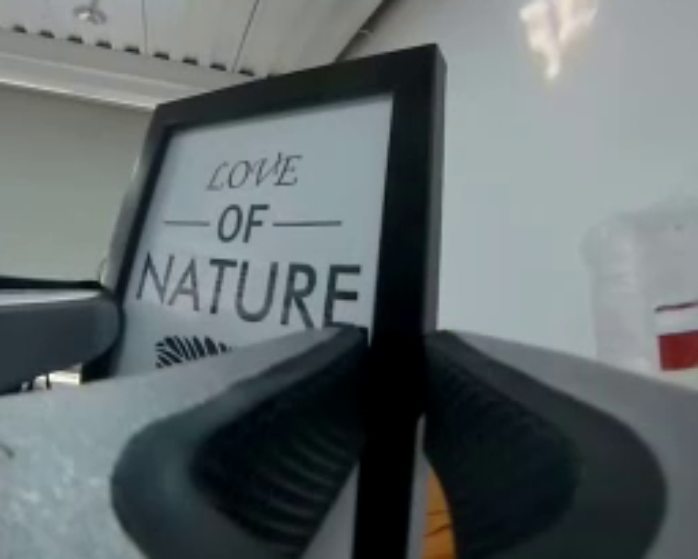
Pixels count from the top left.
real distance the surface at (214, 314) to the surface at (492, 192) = 52 in
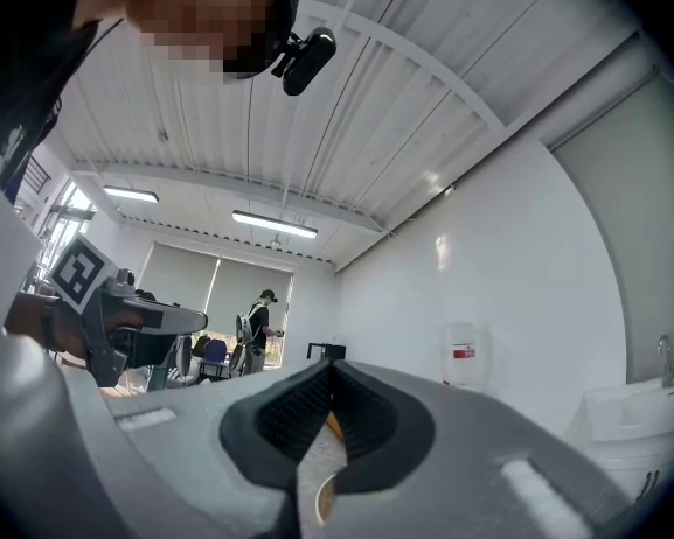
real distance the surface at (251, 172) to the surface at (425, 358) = 113 in
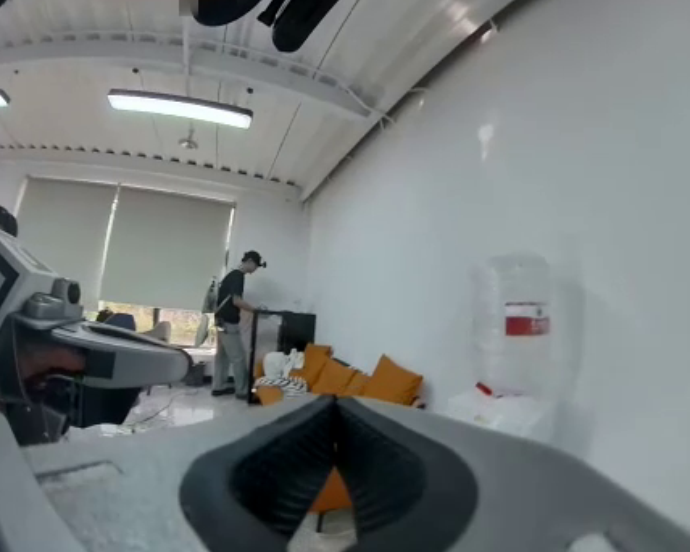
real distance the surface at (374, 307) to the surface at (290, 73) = 77 in
